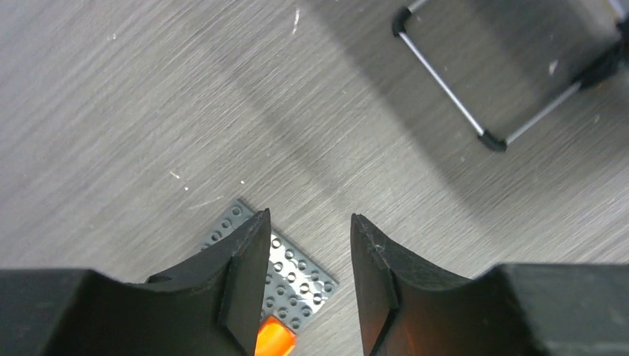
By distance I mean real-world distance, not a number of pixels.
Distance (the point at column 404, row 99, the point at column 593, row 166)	188 millimeters
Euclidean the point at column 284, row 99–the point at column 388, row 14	124 millimeters
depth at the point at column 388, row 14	295 millimeters
